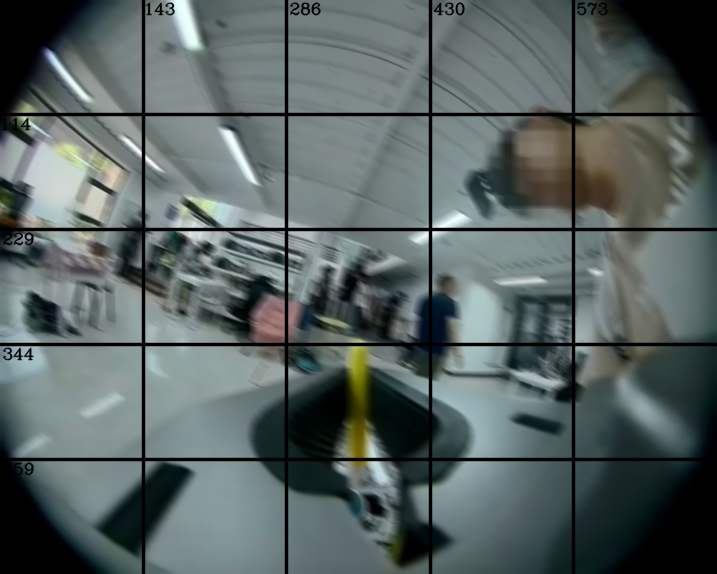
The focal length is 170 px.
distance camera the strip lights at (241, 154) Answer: 1.57 m
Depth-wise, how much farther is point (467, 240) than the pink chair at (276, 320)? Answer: 0.43 m
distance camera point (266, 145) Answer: 1.80 m
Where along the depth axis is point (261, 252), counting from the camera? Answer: 3.19 m
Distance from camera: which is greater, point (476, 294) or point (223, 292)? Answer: Point (476, 294)
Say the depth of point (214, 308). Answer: 2.80 m
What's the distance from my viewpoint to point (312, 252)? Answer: 3.80 m
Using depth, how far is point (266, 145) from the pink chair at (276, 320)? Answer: 2.64 m
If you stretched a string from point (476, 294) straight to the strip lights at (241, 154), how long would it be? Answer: 5.38 m
